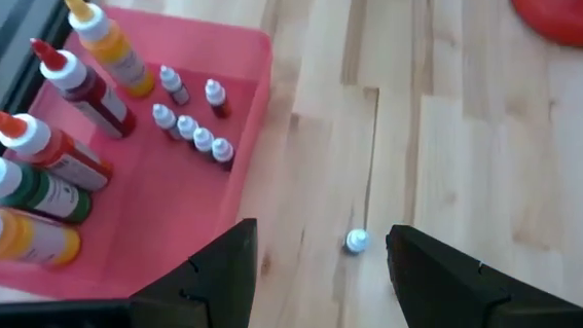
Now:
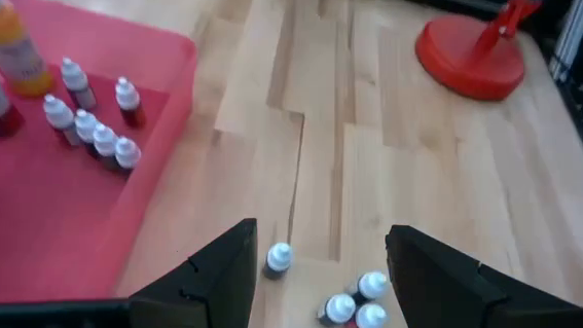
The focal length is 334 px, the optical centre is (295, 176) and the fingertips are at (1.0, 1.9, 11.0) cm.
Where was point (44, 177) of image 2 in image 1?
[159, 169]
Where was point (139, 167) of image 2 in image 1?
[235, 161]
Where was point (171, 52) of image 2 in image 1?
[248, 45]
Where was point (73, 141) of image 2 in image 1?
[176, 136]
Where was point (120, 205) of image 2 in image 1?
[227, 193]
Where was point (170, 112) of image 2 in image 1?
[254, 109]
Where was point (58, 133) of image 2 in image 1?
[164, 131]
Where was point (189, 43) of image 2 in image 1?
[264, 36]
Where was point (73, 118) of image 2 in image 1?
[175, 121]
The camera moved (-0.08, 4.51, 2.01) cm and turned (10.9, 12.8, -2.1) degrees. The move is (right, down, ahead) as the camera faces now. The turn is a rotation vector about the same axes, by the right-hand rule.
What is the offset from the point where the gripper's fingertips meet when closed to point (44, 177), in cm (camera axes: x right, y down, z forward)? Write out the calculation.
Match in image 1: (159, 169)
Lens distortion: small
With the camera's turn undone = (159, 169) rotated by (-10.9, -12.8, 2.1) degrees = (58, 229)
Shift in y = 229 - 177 = 52 px
Pixels from centre = 229 - 176 = 53 px
Depth = (focal length · move down - pixels from centre · move ahead) / shift = (334 · 4.51 - 53 · 2.01) / 52 = (1506.34 - 106.53) / 52 = 1399.81 / 52 = 26.9 cm
Right of the camera ≈ -20.5 cm
Down from the camera ≈ 0.0 cm
Offset = (right, down, depth) - fingertips = (-20.5, 0.0, 26.9) - (1.0, 1.9, 11.0) = (-21.5, -1.9, 15.9) cm
Between the fingers? no
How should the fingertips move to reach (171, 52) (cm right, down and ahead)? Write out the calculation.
Match in image 1: (248, 45)
Lens distortion: small
With the camera's turn undone = (248, 45) rotated by (-10.9, -12.8, 2.1) degrees = (177, 106)
Shift in y = 106 - 52 = 54 px
Pixels from centre = 106 - 176 = -70 px
Depth = (focal length · move down - pixels from centre · move ahead) / shift = (334 · 4.51 - (-70) · 2.01) / 54 = (1506.34 - (-140.7)) / 54 = 1647.04 / 54 = 30.5 cm
Right of the camera ≈ -11.5 cm
Down from the camera ≈ -11.5 cm
Offset = (right, down, depth) - fingertips = (-11.5, -11.5, 30.5) - (1.0, 1.9, 11.0) = (-12.5, -13.4, 19.5) cm
Between the fingers? no
